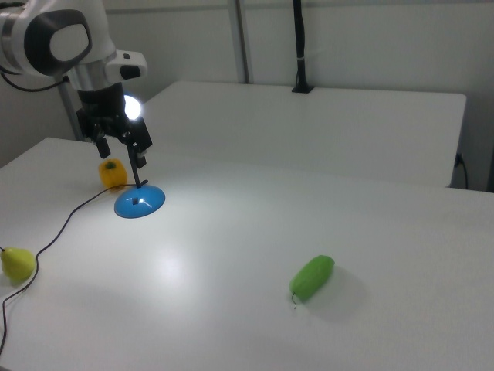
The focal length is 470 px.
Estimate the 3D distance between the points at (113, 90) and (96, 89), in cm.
2.7
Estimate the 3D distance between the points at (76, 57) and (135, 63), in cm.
11.0
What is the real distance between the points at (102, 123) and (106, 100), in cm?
6.9
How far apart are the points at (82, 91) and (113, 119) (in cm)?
6.9
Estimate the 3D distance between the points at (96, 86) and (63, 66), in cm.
9.2
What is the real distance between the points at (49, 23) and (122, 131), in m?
0.24
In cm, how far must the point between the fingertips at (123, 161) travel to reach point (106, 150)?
4.5
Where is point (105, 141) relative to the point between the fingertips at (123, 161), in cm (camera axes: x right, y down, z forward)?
-3.6, -4.0, 0.6
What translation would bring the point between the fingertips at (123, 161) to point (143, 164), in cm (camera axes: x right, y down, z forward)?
4.6, 0.7, -3.3
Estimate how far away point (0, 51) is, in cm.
66.0
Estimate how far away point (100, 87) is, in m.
0.79
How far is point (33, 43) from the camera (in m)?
0.64
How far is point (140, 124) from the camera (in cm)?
82.7
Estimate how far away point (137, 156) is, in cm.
86.6
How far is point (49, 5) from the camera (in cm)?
65.7
